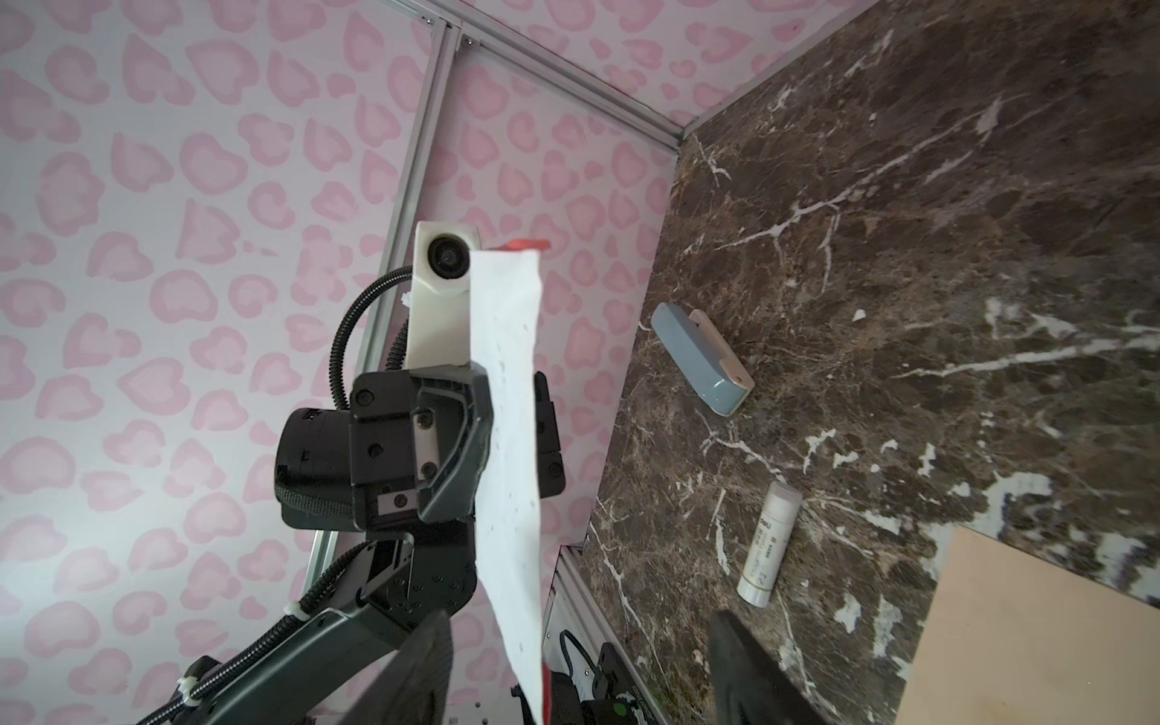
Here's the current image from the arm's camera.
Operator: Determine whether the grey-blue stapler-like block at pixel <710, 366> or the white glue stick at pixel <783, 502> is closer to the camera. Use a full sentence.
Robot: In this photo, of the grey-blue stapler-like block at pixel <710, 366> and the white glue stick at pixel <783, 502>, the one closer to the camera is the white glue stick.
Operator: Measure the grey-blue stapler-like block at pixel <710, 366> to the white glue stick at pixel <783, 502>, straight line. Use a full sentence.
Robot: Between the grey-blue stapler-like block at pixel <710, 366> and the white glue stick at pixel <783, 502>, the distance is 13.5 centimeters.
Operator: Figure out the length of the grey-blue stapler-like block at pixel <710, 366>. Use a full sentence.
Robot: The physical length of the grey-blue stapler-like block at pixel <710, 366> comes to roughly 14.2 centimeters.
